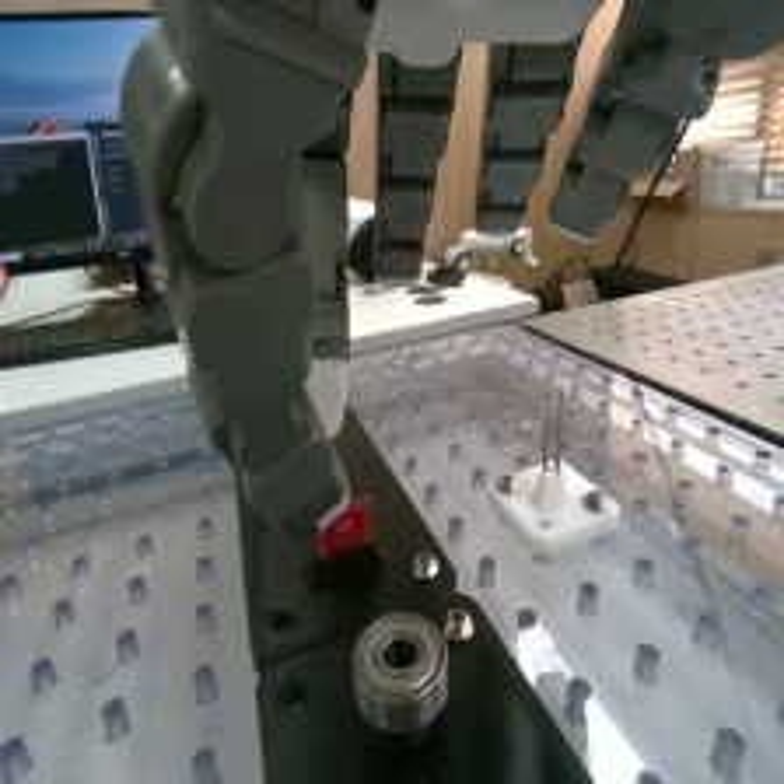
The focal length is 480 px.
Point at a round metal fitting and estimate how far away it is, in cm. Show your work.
Pixel: (400, 663)
Endpoints: (355, 673), (446, 673)
Size in pixels = 446 − 355 = 91 px
Actual size ≈ 2.1 cm
Depth = focal length × actual size ÷ size in pixels = 480 × 2.1 ÷ 91 = 11.1 cm
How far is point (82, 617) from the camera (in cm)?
17.0
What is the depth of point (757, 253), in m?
2.354
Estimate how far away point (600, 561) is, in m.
0.173
